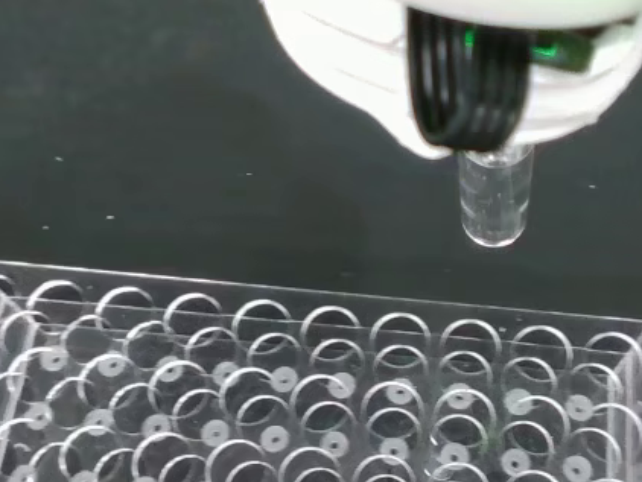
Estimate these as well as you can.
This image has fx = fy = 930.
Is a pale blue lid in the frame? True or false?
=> false
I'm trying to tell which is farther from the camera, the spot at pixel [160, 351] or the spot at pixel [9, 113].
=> the spot at pixel [9, 113]
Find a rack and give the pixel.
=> [294, 415]
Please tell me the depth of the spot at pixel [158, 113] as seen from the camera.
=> 440 mm
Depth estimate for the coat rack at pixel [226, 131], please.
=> coat rack not found
